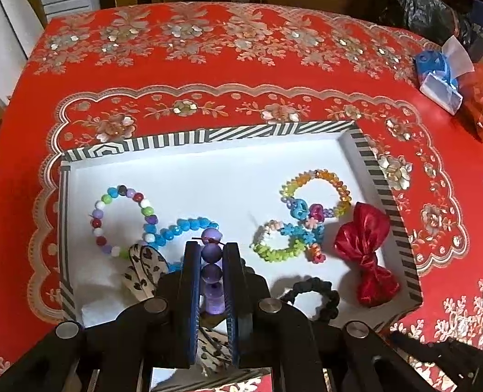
Estimate the distance from the camera to the surface at (x=109, y=213). Answer in cm. Reply in plain English.
It's roughly 25.1cm from the lens.

Estimate the distance from the camera to the surface at (x=282, y=1). Answer in cm. Reply in plain English.
It's roughly 74.5cm from the lens.

Estimate the distance from the camera to the striped box at pixel (x=380, y=179). Answer in cm. Reply in plain English.
It's roughly 29.4cm from the lens.

